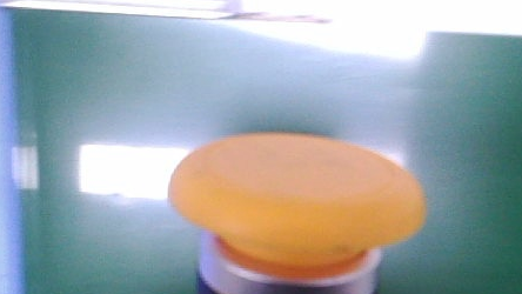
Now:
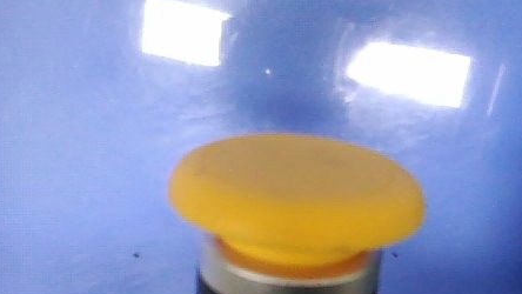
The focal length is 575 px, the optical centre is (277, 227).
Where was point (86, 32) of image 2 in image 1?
out of view
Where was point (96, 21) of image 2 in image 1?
out of view
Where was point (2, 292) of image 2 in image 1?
out of view
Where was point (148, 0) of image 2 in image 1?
out of view
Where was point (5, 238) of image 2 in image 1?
out of view
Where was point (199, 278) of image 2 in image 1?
on the gripper
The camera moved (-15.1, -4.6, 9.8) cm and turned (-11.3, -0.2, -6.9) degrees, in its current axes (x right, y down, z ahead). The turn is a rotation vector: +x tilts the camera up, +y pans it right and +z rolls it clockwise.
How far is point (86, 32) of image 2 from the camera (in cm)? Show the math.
In image 1: out of view, so can't triangulate
Estimated depth ≈ 15.8 cm
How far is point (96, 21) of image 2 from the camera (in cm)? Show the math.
In image 1: out of view, so can't triangulate
Estimated depth ≈ 15.7 cm
